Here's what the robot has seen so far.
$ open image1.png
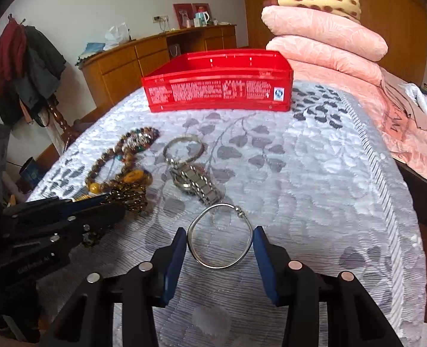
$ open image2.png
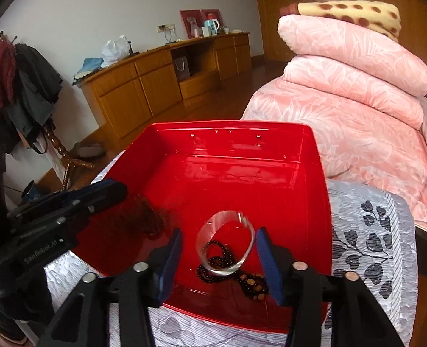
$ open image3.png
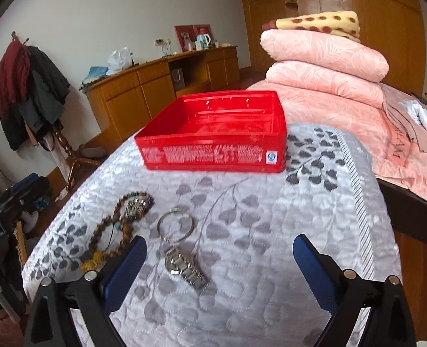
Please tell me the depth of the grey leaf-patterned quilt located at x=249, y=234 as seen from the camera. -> Around 19.4 centimeters.
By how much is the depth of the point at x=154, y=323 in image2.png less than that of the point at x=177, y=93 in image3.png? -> 168.8 centimeters.
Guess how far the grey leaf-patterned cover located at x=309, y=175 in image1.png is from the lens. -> Around 16.4 centimeters.
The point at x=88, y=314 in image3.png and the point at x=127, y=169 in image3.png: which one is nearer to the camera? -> The point at x=88, y=314 in image3.png.
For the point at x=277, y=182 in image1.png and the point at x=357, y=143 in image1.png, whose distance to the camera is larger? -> The point at x=357, y=143 in image1.png.
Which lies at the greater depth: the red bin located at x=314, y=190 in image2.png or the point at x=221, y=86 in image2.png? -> The point at x=221, y=86 in image2.png.
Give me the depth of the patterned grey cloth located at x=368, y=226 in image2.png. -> Around 15.7 centimeters.
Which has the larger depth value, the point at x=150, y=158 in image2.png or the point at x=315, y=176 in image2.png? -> The point at x=150, y=158 in image2.png.
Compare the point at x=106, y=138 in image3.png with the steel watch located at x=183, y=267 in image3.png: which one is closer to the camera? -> The steel watch located at x=183, y=267 in image3.png.
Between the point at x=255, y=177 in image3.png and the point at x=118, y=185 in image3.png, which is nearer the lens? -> The point at x=255, y=177 in image3.png.
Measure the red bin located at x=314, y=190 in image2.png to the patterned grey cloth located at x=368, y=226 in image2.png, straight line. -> Around 9.6 centimeters.
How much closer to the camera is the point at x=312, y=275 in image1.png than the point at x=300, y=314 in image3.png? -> 5.3 centimeters.
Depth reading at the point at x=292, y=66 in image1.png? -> Around 66.0 centimeters.
